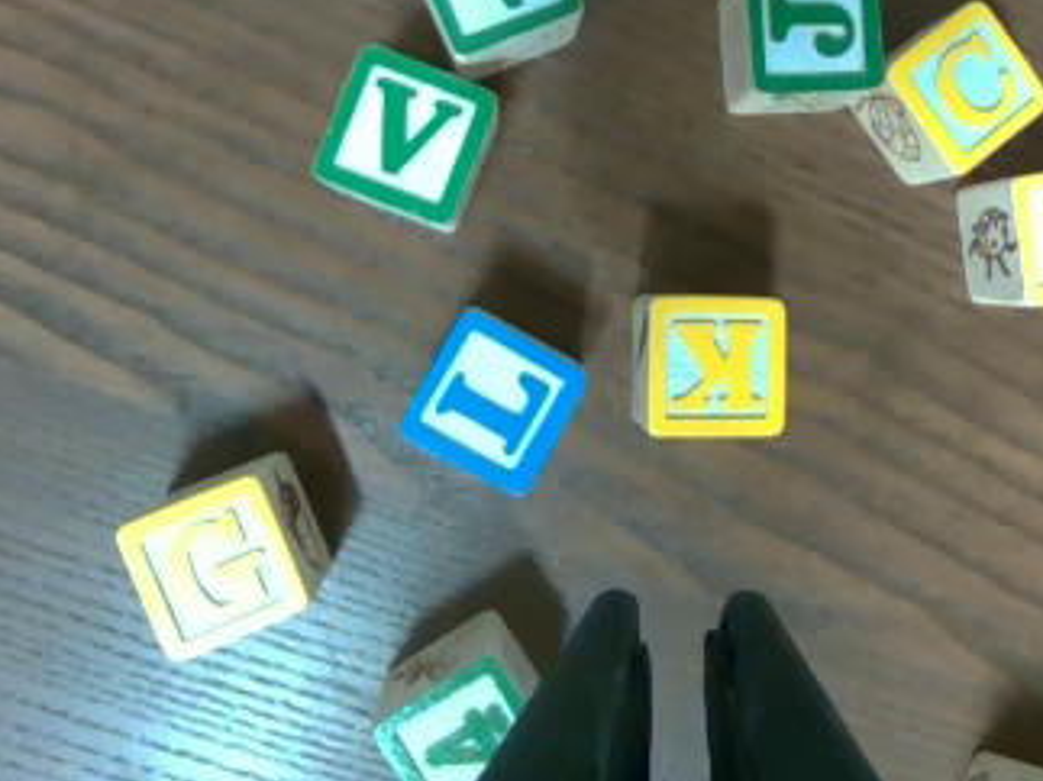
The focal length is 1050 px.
Any idea how wide the green-framed cube at (414, 121) is? Give it in centimeters.
=> ~3.1 cm
